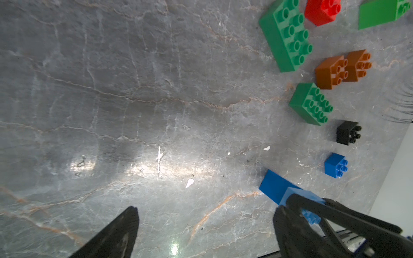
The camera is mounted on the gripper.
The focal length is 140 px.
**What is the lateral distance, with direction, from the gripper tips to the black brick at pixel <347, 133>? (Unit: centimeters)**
right: 26.0 cm

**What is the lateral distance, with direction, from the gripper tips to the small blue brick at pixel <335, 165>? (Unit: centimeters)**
right: 24.6 cm

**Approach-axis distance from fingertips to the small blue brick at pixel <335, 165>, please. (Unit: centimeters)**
15.1 cm

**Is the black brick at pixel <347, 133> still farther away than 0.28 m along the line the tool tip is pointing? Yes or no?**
no

